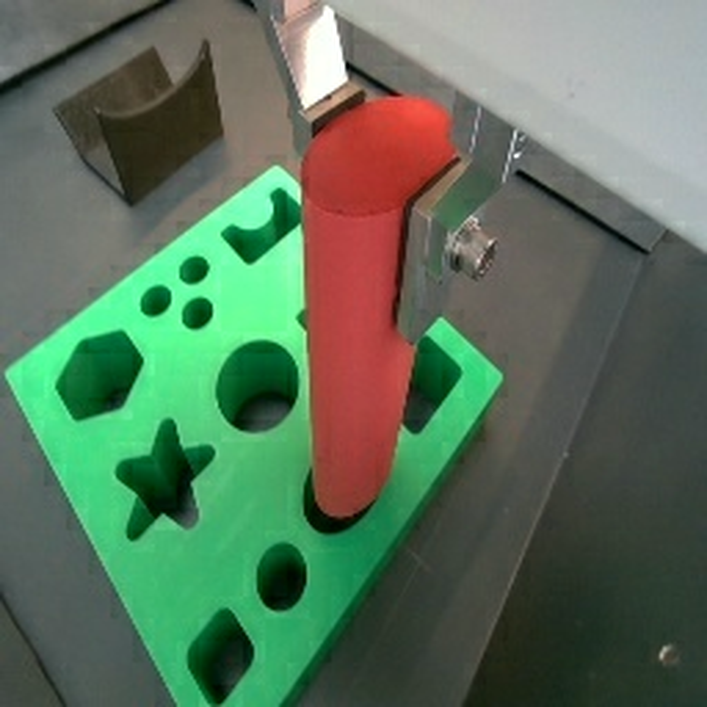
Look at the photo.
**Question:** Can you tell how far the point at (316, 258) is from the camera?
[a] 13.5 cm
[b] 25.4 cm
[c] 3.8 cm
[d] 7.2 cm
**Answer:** [a]

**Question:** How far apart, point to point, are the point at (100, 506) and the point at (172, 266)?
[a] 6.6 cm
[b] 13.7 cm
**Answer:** [b]

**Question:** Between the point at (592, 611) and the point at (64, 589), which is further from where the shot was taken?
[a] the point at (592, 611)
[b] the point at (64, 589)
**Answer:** [b]

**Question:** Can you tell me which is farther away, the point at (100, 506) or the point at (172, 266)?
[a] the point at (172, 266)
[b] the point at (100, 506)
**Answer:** [a]

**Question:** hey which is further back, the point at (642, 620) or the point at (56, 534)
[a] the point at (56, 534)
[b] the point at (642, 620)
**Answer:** [a]

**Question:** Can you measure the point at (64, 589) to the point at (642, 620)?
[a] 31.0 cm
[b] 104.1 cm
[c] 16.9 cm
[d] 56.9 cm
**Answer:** [a]

